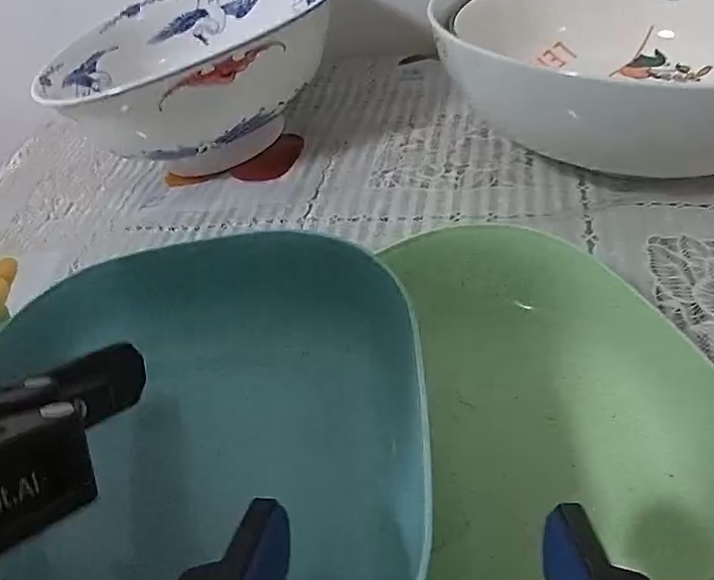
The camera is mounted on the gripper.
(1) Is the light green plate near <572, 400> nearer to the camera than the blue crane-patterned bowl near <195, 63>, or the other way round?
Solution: light green plate
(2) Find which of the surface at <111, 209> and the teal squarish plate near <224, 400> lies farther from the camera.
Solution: surface at <111, 209>
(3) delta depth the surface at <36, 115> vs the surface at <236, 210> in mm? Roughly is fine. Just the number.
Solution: 186
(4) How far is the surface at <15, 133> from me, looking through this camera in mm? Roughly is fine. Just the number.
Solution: 507
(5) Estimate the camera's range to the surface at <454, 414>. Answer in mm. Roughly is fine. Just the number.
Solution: 186
